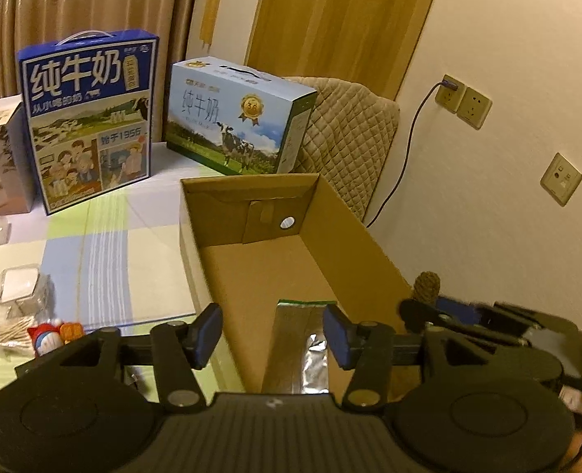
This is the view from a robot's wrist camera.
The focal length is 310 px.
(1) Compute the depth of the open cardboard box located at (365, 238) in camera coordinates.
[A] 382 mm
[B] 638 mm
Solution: A
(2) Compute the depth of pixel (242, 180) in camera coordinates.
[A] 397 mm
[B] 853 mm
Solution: A
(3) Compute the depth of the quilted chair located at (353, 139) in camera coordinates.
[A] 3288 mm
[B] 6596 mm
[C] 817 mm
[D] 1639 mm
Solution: C
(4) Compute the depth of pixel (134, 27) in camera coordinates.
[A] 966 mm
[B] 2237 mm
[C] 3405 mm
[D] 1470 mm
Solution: A
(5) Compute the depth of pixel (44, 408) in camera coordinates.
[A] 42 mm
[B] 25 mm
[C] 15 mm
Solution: A
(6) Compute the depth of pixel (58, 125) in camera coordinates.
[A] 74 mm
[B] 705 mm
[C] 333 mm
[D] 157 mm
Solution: C
